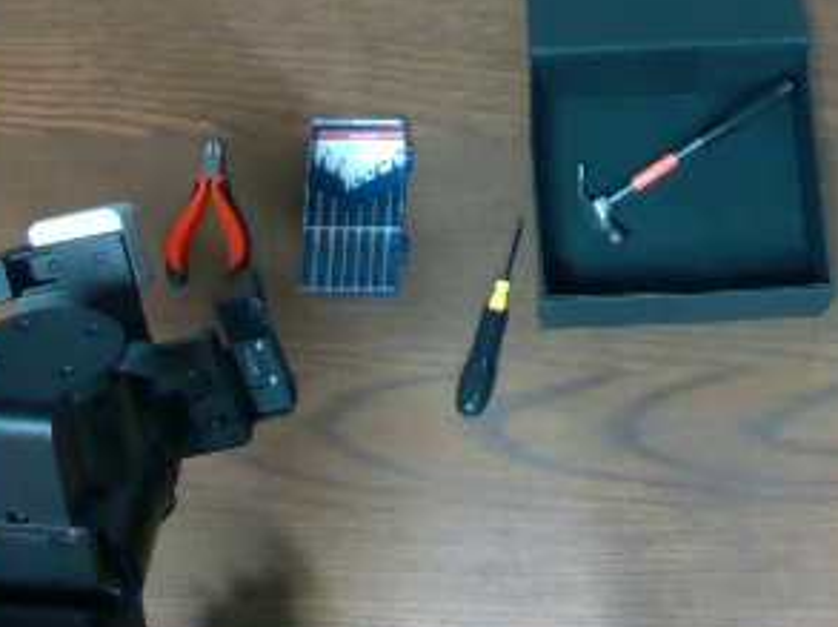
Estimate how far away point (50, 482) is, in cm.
47.3
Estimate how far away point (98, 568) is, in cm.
49.8
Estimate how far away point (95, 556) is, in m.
0.494
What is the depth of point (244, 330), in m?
0.628
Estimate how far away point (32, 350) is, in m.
0.493
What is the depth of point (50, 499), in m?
0.477
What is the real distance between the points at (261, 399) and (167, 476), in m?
0.077
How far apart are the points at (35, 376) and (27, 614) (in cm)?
8.5
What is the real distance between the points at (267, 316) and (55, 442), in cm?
16.5
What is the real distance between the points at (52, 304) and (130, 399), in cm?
5.1
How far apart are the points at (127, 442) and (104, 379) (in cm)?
3.6
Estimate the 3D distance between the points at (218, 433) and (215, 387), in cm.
2.8
